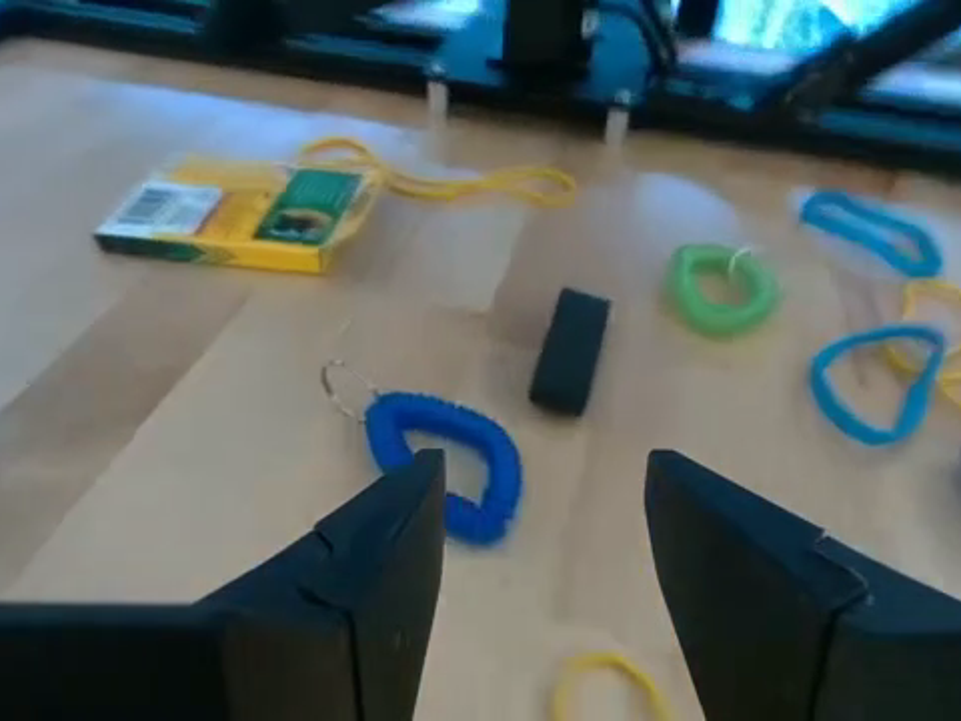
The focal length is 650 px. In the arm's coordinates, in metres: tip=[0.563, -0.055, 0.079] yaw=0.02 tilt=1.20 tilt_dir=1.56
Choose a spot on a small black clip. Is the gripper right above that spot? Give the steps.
Small black clip: at (573, 349)
Spot straight below the gripper: (504, 675)
Offset right in the picture ≈ 0.025 m
Offset up in the picture ≈ 0.107 m
Picture right, in the arm's axes = (cos(yaw), sin(yaw)) = (cos(0.02), sin(0.02)) = (1.000, 0.020)
Picture up, in the arm's axes = (-sin(yaw), cos(yaw)) = (-0.020, 1.000)
Move = offset right * picture right + offset up * picture up = 0.025 * (1.000, 0.020) + 0.107 * (-0.020, 1.000) = (0.023, 0.107) m
Goal = tip + move = (0.563, -0.055) + (0.023, 0.107) = (0.586, 0.052) m
Distance to move = sqrt(0.023^2 + 0.107^2) = 0.109 m
Lined up (within 0.02 m)? 0.109 >= 0.02, so no
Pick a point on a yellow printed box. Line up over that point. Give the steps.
Yellow printed box: at (243, 215)
Spot straight below the gripper: (504, 675)
Offset right in the picture ≈ -0.112 m
Offset up in the picture ≈ 0.188 m
Picture right, in the arm's axes = (cos(yaw), sin(yaw)) = (cos(0.02), sin(0.02)) = (1.000, 0.020)
Picture up, in the arm's axes = (-sin(yaw), cos(yaw)) = (-0.020, 1.000)
Move = offset right * picture right + offset up * picture up = -0.112 * (1.000, 0.020) + 0.188 * (-0.020, 1.000) = (-0.116, 0.186) m
Goal = tip + move = (0.563, -0.055) + (-0.116, 0.186) = (0.447, 0.131) m
Distance to move = sqrt((-0.116)^2 + 0.186^2) = 0.219 m
Lined up already (within 0.02 m)? 0.219 >= 0.02, so no
